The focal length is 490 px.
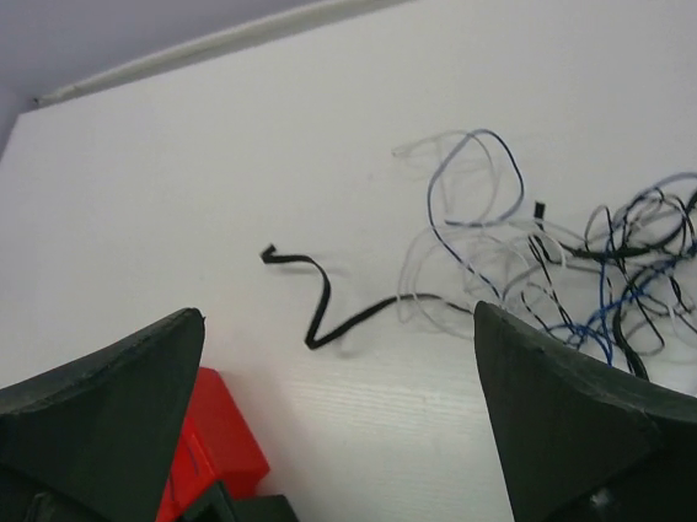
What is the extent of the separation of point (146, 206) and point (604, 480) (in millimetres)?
542

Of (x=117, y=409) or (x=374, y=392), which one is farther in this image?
(x=374, y=392)

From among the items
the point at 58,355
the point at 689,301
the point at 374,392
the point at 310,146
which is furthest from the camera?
the point at 58,355

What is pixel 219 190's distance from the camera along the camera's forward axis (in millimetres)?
494

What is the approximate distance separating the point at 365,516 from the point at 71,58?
0.708 meters

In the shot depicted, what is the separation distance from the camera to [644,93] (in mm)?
333

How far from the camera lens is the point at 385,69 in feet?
1.471

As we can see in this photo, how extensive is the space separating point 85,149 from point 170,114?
0.486 feet

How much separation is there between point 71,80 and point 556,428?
2.761 feet

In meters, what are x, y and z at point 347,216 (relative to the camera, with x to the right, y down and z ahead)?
(-0.001, -0.037, 0.411)

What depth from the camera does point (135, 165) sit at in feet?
1.883

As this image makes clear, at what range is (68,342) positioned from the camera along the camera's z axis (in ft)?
1.698

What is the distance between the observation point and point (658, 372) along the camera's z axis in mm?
276

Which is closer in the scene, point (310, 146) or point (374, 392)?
point (374, 392)

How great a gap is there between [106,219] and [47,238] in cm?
10.4

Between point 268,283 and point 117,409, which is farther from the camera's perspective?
point 268,283

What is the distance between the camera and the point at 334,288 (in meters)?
0.394

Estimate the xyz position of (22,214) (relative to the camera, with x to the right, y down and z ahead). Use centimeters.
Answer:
(-43.8, -6.3, 65.0)

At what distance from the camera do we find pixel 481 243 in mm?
350

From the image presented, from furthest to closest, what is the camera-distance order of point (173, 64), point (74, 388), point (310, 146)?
point (173, 64), point (310, 146), point (74, 388)

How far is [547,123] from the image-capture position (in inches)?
14.11

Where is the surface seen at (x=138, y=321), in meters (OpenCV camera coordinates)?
(-0.208, 0.060, 0.482)

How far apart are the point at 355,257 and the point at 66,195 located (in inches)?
17.14
